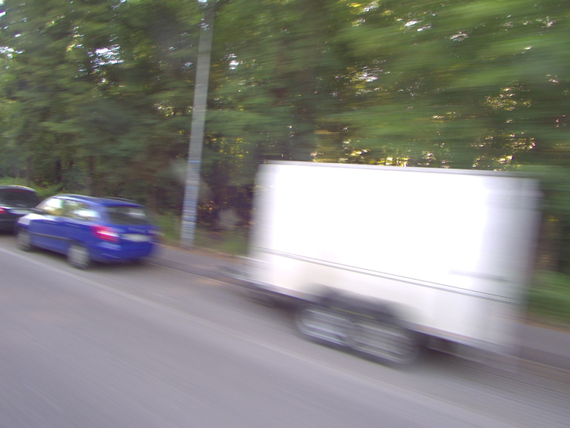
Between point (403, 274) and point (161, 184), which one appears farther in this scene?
point (161, 184)

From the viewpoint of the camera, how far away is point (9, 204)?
33.0ft

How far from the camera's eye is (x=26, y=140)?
1509 cm

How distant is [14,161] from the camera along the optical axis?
19899 millimetres

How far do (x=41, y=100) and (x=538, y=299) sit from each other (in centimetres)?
1484

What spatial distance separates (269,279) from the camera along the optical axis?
5.33 m

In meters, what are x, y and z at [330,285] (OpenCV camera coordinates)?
(0.62, 0.95, 4.84)

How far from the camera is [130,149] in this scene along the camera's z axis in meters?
13.0

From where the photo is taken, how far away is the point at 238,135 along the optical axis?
9296 mm

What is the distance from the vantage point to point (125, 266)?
26.3 ft

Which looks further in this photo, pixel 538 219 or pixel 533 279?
pixel 533 279

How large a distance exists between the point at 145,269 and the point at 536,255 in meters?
8.44

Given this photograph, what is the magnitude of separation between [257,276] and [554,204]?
4965mm

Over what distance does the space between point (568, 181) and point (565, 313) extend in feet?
8.35

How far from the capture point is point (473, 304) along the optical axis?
403cm

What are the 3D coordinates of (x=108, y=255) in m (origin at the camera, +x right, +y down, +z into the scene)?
(-3.61, 0.82, 7.00)

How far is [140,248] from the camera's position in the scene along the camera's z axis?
24.7 ft

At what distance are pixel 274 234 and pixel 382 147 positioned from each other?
2667 mm

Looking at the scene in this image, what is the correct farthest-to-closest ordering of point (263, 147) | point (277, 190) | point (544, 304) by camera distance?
1. point (263, 147)
2. point (544, 304)
3. point (277, 190)

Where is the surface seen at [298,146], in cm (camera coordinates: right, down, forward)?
(36, -183, 995)

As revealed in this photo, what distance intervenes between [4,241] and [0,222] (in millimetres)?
581

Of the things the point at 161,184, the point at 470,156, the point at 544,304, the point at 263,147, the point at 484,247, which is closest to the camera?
the point at 484,247

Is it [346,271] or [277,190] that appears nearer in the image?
[346,271]
